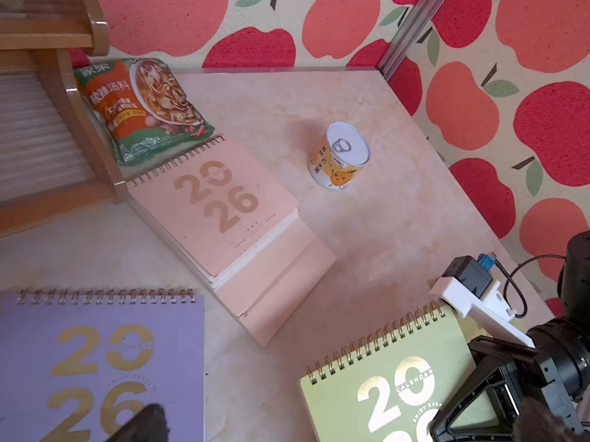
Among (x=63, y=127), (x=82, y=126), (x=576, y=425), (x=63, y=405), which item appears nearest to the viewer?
(x=576, y=425)

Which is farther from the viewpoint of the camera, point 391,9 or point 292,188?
point 391,9

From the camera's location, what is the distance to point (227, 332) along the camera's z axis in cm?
36.1

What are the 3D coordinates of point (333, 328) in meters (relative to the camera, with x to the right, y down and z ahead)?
(0.049, 0.121, 0.407)

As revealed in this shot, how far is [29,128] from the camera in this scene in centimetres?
38.1

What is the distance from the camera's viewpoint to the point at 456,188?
0.666 m

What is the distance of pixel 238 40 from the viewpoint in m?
0.559

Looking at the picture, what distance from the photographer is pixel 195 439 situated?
0.293 meters

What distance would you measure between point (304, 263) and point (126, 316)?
198mm

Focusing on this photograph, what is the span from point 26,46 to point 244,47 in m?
0.381

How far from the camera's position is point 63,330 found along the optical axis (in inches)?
11.78

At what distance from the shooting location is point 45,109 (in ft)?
1.304

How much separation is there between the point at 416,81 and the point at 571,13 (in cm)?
30.9

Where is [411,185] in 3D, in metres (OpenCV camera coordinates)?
(0.217, -0.061, 0.609)

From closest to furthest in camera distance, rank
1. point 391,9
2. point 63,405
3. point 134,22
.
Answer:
point 63,405, point 134,22, point 391,9

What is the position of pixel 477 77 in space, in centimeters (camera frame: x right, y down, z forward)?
(37.7, -27.6, 66.6)

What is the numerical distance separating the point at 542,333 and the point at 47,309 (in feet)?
1.343

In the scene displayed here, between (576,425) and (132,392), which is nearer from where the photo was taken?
(576,425)

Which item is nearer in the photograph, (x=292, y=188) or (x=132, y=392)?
(x=132, y=392)

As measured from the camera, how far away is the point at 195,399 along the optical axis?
306mm

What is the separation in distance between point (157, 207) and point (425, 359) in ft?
0.978

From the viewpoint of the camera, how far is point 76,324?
305 mm

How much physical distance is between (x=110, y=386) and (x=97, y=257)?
11.4 centimetres
